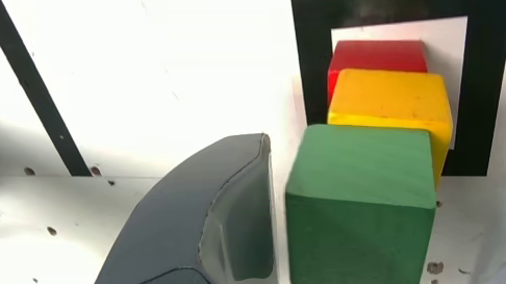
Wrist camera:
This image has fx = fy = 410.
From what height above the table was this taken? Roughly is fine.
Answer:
8 in
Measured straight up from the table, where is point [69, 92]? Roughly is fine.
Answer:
0 in
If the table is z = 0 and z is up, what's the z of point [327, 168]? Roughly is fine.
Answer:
4 in
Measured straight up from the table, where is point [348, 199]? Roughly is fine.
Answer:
5 in
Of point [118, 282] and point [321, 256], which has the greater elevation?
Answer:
point [118, 282]
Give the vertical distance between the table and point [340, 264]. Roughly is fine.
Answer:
5 in
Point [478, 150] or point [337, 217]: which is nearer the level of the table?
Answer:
point [478, 150]
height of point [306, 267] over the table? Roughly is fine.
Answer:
5 in
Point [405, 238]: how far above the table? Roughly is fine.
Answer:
5 in
